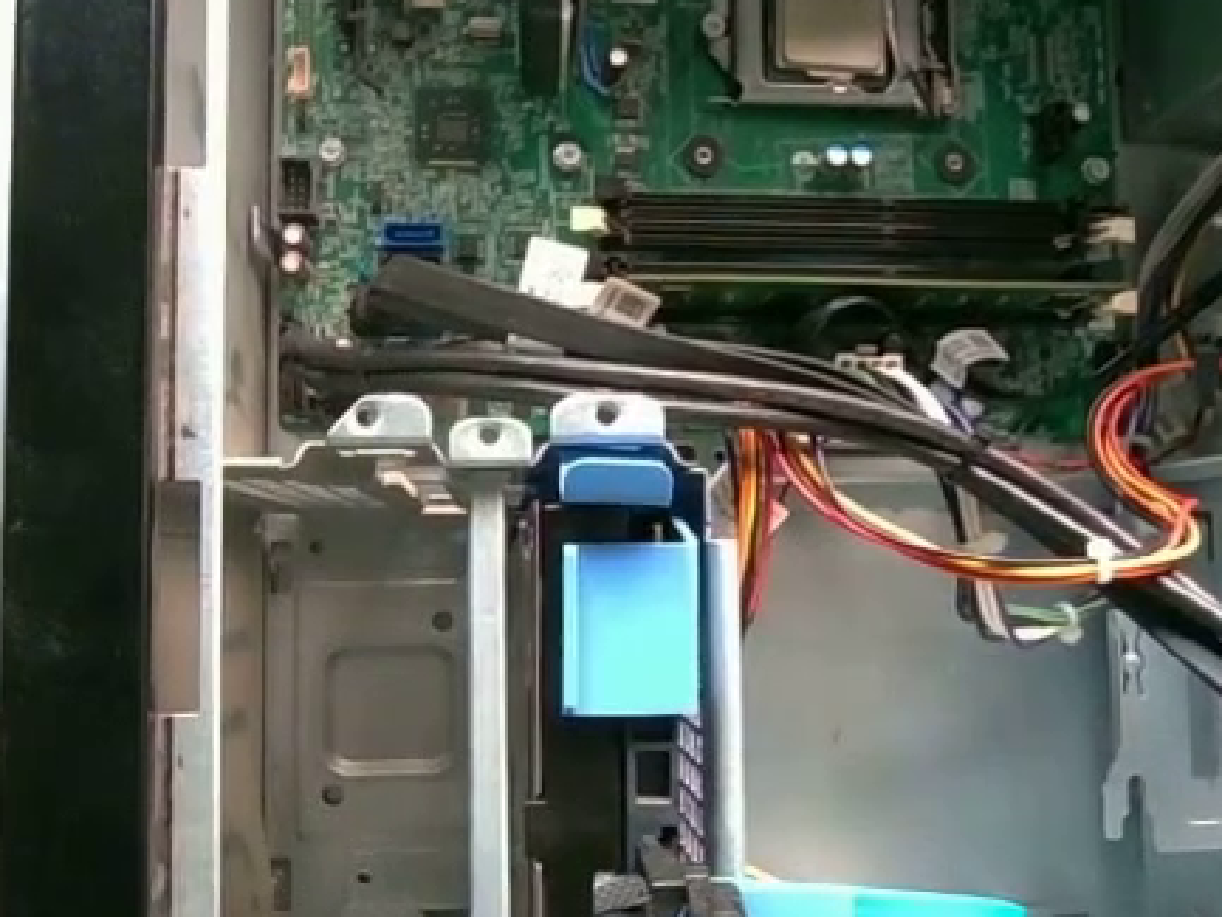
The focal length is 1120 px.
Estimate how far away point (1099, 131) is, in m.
0.332
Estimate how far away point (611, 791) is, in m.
0.170
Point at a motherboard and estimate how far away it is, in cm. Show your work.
Location: (757, 52)
Edges: (283, 88), (1113, 88)
Size in pixels = 1113 − 283 = 830 px
True size ≈ 24.4 cm
Distance from the camera = focal length × true size ÷ size in pixels = 1120 × 24.4 ÷ 830 = 32.9 cm
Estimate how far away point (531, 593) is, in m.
0.171
